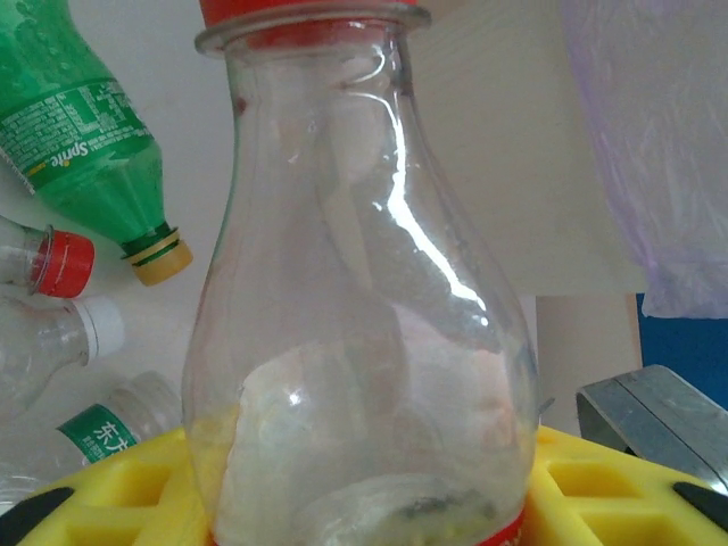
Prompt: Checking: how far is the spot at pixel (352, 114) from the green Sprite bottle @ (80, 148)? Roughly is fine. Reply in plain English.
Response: Straight-line distance, the spot at pixel (352, 114) to the green Sprite bottle @ (80, 148): 18cm.

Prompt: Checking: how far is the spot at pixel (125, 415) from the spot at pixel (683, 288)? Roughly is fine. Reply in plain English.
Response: Straight-line distance, the spot at pixel (125, 415) to the spot at pixel (683, 288): 29cm.

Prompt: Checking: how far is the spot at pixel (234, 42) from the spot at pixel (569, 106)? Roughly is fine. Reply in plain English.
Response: Straight-line distance, the spot at pixel (234, 42) to the spot at pixel (569, 106): 20cm.

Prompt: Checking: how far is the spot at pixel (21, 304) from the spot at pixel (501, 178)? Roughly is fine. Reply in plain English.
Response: Straight-line distance, the spot at pixel (21, 304) to the spot at pixel (501, 178): 24cm.

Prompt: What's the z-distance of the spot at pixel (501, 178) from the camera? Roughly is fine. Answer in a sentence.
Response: The camera sees the spot at pixel (501, 178) at a depth of 26cm.

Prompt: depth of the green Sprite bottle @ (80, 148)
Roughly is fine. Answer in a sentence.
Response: In this image, the depth of the green Sprite bottle @ (80, 148) is roughly 19cm.

